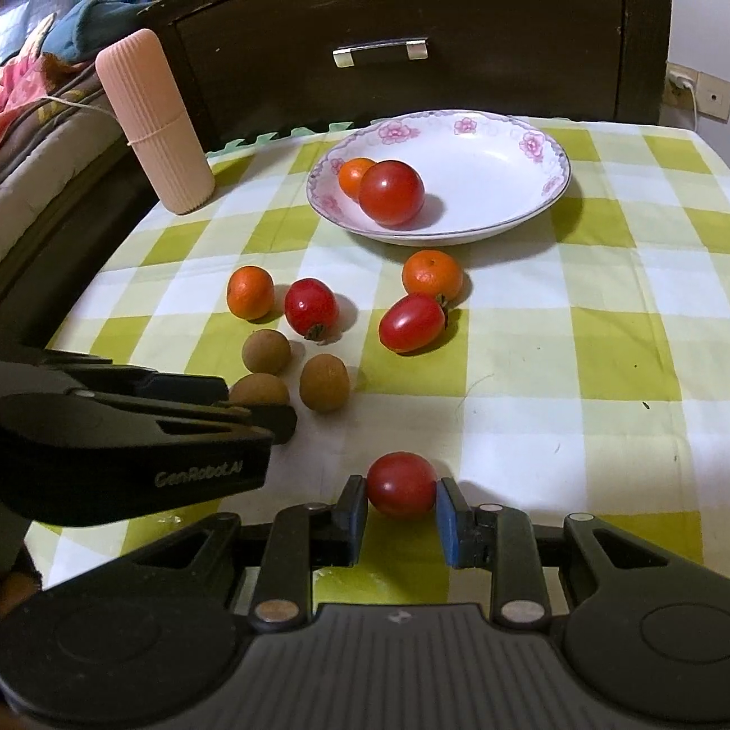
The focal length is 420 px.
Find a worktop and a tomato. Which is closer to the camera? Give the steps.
Worktop: pixel (619, 360), depth ≈ 19.5 cm
Tomato: pixel (400, 492), depth ≈ 14.0 cm
Depths: 14.0 < 19.5
Closer to the camera: tomato
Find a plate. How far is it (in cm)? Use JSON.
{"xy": [555, 186], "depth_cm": 23.5}
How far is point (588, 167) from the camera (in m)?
0.28
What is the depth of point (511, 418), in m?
0.19
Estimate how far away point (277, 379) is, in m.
0.20
